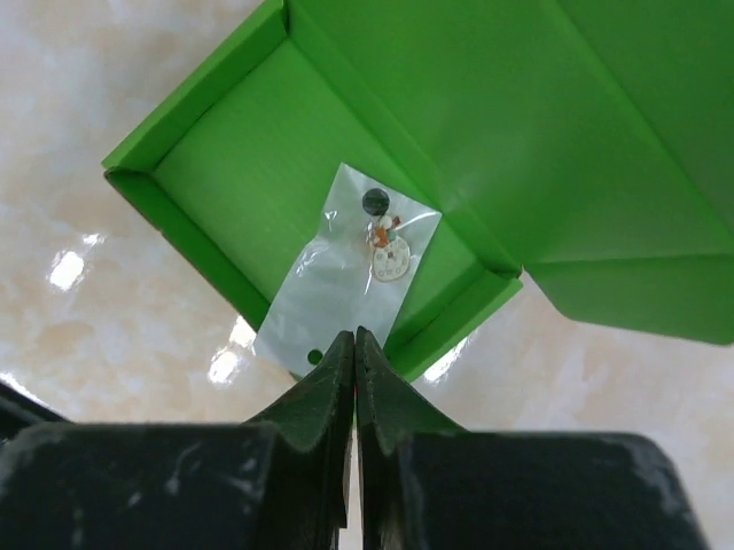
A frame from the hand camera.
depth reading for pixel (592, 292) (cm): 12.4
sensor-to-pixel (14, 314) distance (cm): 18.0
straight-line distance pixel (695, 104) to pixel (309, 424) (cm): 7.7
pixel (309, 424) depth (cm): 7.5
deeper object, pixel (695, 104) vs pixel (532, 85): pixel (532, 85)
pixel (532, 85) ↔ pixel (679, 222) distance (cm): 3.8
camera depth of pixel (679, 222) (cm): 8.3
